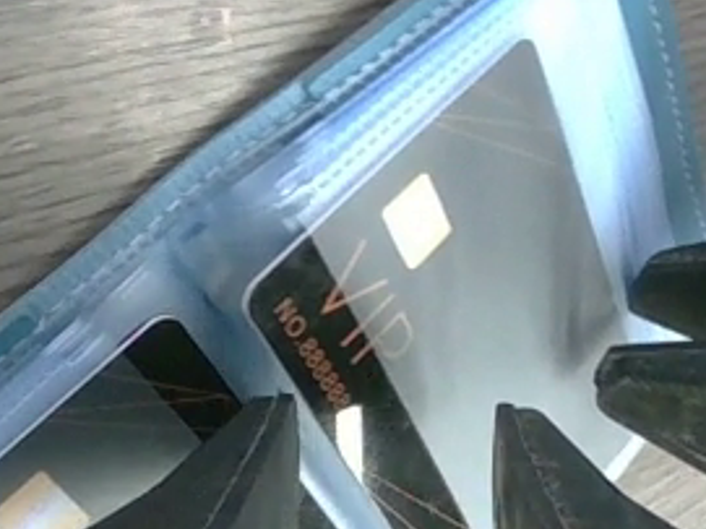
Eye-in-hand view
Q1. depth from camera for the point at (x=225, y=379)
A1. 14.4 centimeters

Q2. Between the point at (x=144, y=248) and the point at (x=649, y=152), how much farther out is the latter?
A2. 4.4 centimeters

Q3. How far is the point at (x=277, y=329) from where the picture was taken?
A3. 14.4 centimeters

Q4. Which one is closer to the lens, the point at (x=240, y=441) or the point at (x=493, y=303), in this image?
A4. the point at (x=240, y=441)

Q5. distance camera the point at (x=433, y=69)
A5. 14.6 centimeters

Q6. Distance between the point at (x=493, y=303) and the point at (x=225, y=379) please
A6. 4.5 centimeters

